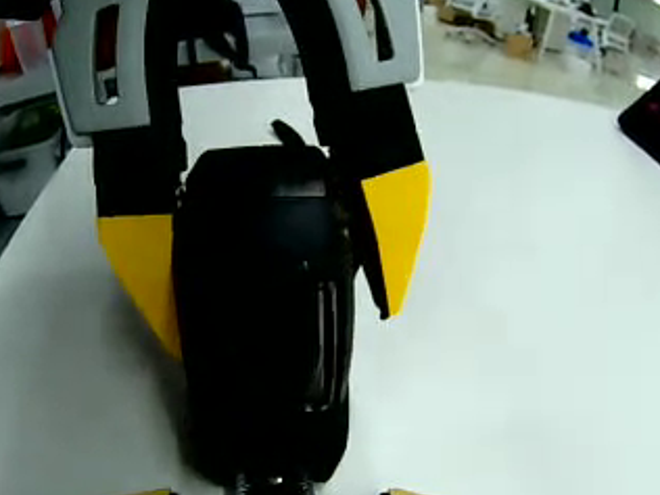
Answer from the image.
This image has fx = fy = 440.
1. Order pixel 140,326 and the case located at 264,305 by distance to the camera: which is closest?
case located at 264,305
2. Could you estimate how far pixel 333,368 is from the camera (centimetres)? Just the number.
11.2
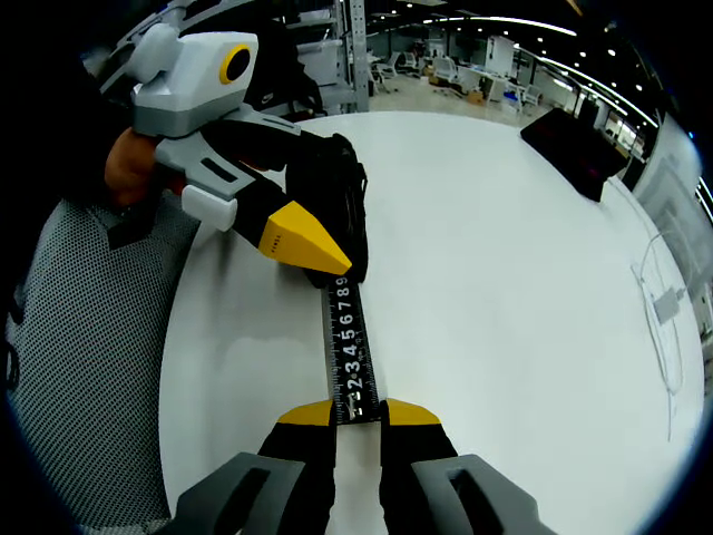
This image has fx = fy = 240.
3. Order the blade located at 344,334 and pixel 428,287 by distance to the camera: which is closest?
blade located at 344,334
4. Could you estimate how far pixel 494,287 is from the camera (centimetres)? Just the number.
16.4
